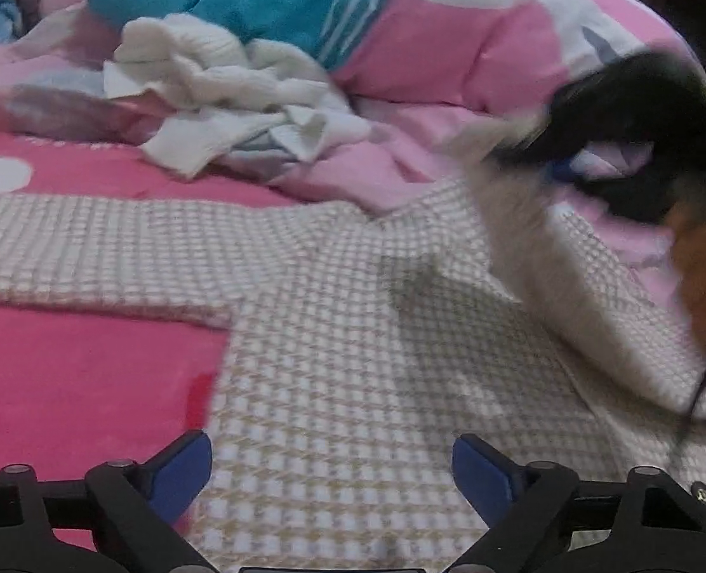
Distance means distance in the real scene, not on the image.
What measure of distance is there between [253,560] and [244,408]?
7.6 centimetres

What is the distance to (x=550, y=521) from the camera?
0.07m

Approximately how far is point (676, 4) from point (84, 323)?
2865mm

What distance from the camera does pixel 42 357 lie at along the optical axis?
19.8 cm

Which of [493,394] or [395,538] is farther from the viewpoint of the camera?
[493,394]

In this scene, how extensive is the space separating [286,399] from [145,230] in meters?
0.19

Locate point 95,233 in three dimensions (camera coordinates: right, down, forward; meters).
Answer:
(-0.185, -0.041, 0.306)

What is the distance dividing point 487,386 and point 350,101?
20.56 inches

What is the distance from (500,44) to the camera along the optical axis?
569 millimetres

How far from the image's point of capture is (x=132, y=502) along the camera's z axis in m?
0.07

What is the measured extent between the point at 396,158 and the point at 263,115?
0.17 metres

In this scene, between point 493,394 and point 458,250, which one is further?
point 458,250

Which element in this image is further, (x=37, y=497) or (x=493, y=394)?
(x=493, y=394)

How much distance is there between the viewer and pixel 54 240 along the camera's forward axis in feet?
0.92

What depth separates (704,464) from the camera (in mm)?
283

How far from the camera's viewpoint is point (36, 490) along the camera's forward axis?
7.3 centimetres

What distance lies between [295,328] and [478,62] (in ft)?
1.65

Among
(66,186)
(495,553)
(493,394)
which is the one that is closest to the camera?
(495,553)

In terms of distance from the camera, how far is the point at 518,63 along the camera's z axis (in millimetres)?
575

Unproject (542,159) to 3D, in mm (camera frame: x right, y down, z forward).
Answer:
(94, -64, 216)

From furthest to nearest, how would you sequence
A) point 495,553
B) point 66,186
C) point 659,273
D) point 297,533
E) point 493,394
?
1. point 659,273
2. point 66,186
3. point 493,394
4. point 297,533
5. point 495,553

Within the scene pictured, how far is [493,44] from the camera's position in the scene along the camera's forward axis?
0.57 metres

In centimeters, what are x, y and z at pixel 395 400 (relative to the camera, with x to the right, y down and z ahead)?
(2.3, 6.1, 24.9)
